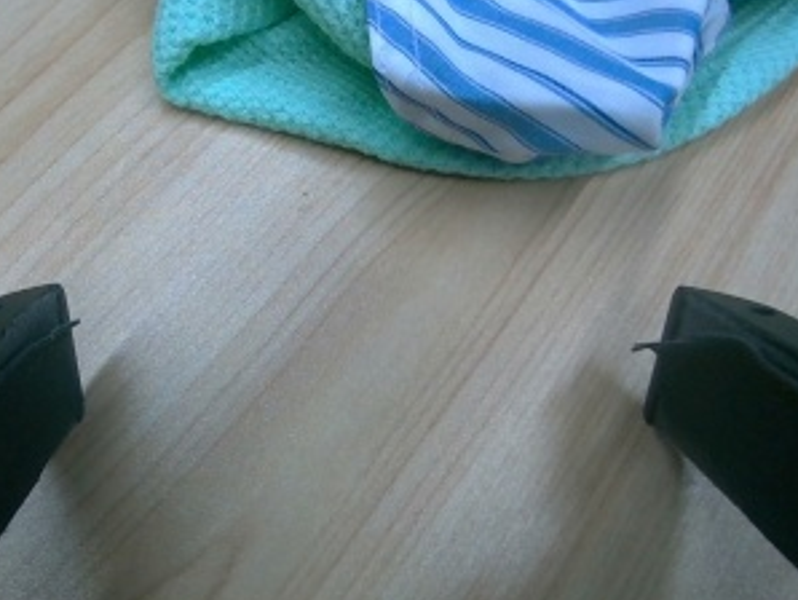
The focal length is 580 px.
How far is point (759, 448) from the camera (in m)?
0.069
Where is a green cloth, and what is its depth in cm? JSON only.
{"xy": [261, 54], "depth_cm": 12.1}
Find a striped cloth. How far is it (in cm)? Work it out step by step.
Pixel: (534, 76)
Edges: (378, 79), (689, 79)
Apparent size = 689 - 378 = 311 px
Actual size ~ 4.8 cm
Depth = focal length * actual size / apparent size = 580 * 4.8 / 311 = 9.0 cm
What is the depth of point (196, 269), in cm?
10.5
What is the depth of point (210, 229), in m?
0.108
